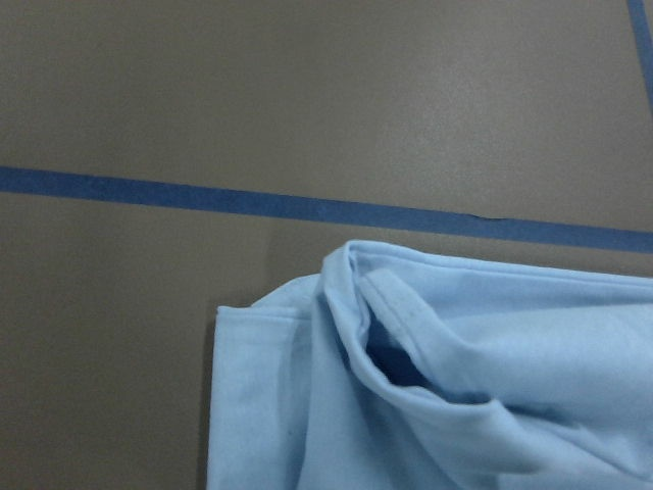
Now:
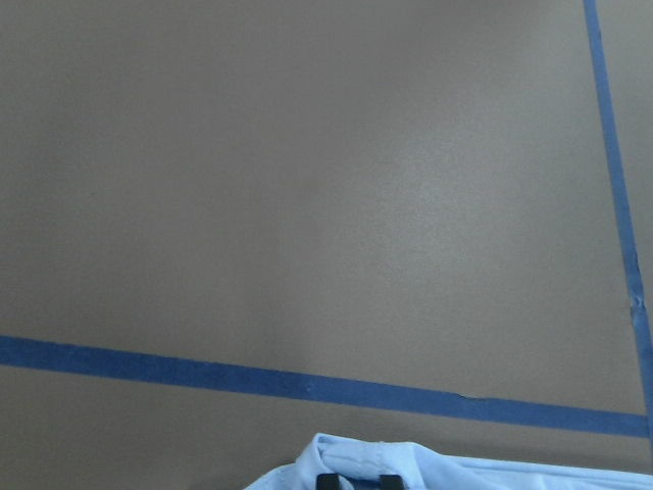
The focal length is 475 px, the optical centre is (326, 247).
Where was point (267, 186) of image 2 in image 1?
[267, 32]
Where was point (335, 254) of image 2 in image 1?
[339, 91]
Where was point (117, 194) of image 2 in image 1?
[122, 45]
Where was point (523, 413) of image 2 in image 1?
[543, 232]
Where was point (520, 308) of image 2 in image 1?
[535, 136]
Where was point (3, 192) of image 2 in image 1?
[16, 47]
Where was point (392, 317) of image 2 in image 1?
[400, 147]
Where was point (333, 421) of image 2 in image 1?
[345, 238]
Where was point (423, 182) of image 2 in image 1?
[426, 22]
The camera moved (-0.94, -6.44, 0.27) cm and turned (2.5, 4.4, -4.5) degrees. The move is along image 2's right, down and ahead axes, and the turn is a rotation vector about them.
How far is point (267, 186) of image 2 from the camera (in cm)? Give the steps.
Match in image 1: (267, 32)
Lens distortion: small
Without the rotation = (267, 32) rotated by (-2.5, -4.4, 4.5) degrees = (247, 49)
Parallax in y = 49 - 186 = -137 px
Pixels from centre = 49 - 247 = -198 px
Depth = (focal length * move down - pixels from centre * move ahead) / parallax = (475 * (-6.44) - (-198) * 0.27) / (-137) = (-3059 - (-53.46)) / (-137) = -3005.54 / (-137) = 21.9 cm
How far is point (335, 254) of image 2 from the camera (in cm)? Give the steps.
Match in image 1: (339, 91)
Lens distortion: small
Without the rotation = (339, 91) rotated by (-2.5, -4.4, 4.5) degrees = (314, 114)
Parallax in y = 114 - 254 = -140 px
Pixels from centre = 114 - 247 = -133 px
Depth = (focal length * move down - pixels from centre * move ahead) / parallax = (475 * (-6.44) - (-133) * 0.27) / (-140) = (-3059 - (-35.91)) / (-140) = -3023.09 / (-140) = 21.6 cm
